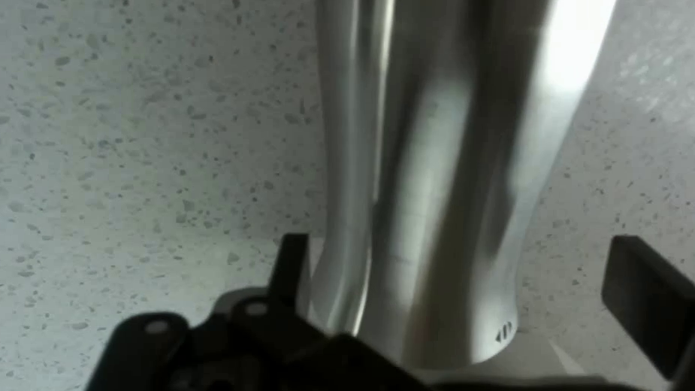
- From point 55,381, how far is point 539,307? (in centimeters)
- approx. 24 cm
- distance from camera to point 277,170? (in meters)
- approx. 0.22 m
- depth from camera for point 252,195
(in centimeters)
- approx. 22 cm
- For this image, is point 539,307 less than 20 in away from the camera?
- yes
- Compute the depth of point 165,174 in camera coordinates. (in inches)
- approx. 8 in
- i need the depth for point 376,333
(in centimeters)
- approx. 21 cm
